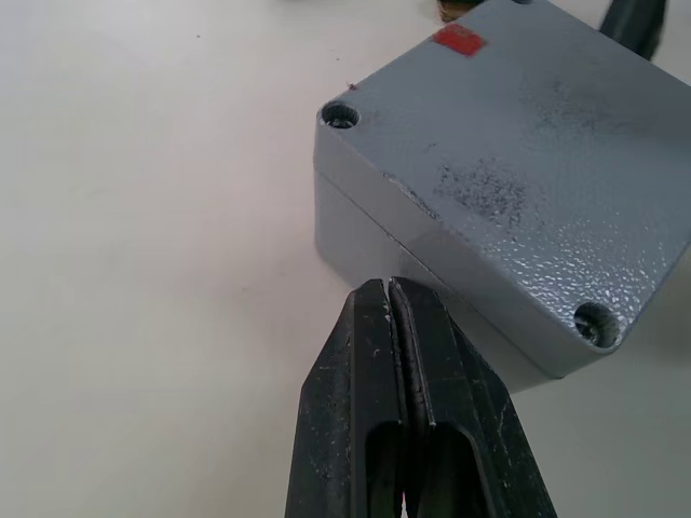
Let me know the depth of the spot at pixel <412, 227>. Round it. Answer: Depth: 8cm.
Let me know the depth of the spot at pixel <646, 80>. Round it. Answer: Depth: 10cm.
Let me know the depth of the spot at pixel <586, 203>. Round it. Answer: Depth: 8cm.
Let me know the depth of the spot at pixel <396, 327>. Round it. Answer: Depth: 8cm.
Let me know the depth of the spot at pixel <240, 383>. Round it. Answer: Depth: 10cm.
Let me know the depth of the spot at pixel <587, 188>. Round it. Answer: Depth: 8cm.
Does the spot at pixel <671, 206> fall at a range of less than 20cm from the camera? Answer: Yes
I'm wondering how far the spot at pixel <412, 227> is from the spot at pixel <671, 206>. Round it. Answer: Looks like 5cm.
